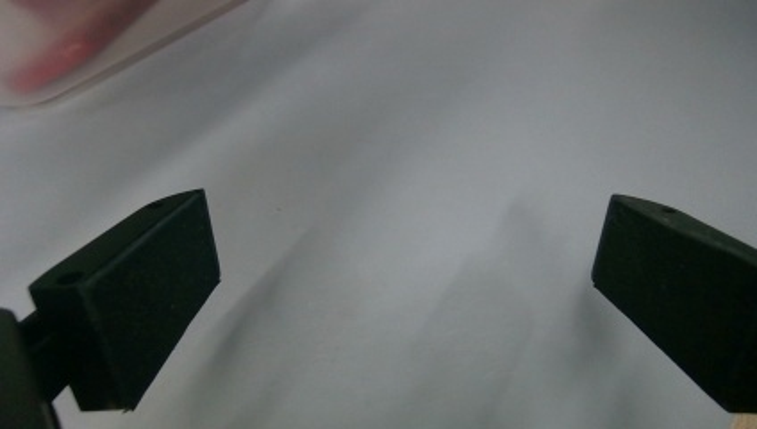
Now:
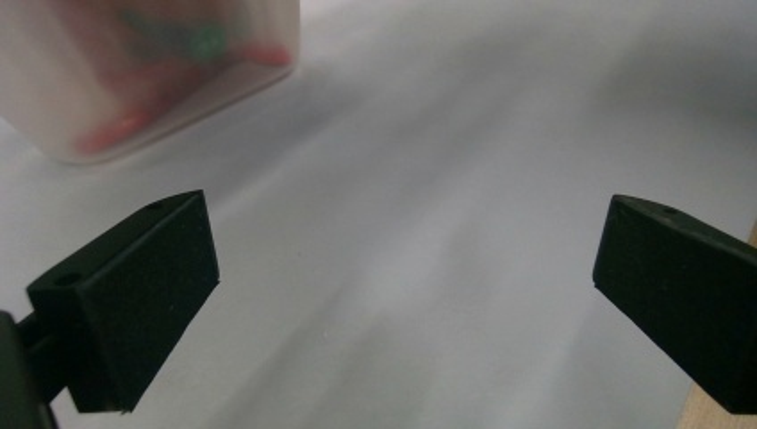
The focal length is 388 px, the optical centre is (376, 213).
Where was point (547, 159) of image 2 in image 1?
[582, 85]
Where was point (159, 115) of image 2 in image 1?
[105, 43]
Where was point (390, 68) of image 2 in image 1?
out of view
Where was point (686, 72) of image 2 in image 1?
out of view
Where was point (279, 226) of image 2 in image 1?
[255, 176]
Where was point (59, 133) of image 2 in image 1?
out of view
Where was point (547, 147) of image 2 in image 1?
[582, 69]
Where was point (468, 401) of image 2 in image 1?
[480, 384]
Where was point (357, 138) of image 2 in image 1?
[349, 65]
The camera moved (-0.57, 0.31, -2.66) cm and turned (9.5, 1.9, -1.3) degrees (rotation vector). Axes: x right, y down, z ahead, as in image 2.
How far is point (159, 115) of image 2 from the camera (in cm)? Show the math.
Same point in image 1: (105, 43)
Lens distortion: small
Corrected for the turn = (105, 43) rotated by (-9.5, -1.9, 1.3) degrees = (105, 106)
Disparity in x = 105 − 159 = -54 px
Pixels from centre = 105 − 376 = -271 px
Depth = (focal length × move right − pixels from centre × move ahead) / disparity = (388 × (-0.57) − (-271) × (-2.66)) / (-54) = (-221.16 − 720.86) / (-54) = -942.02 / (-54) = 17.4 cm
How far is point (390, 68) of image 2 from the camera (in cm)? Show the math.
Same point in image 1: out of view, so can't triangulate
Estimated depth ≈ 22.4 cm
